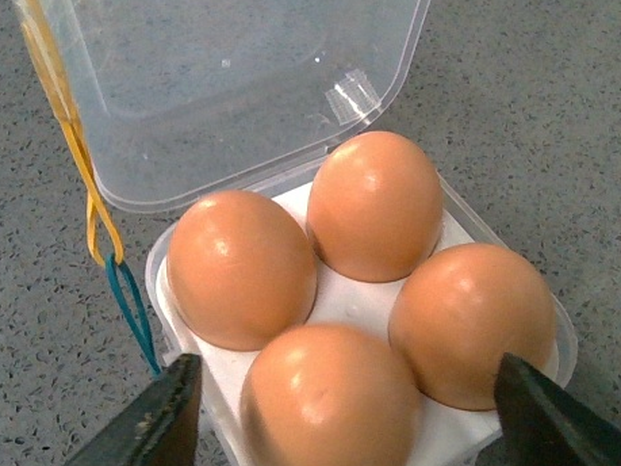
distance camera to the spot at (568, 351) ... 5.6 inches
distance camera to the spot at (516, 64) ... 11.3 inches
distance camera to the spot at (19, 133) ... 9.2 inches
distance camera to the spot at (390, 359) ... 4.8 inches
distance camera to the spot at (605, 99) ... 10.7 inches
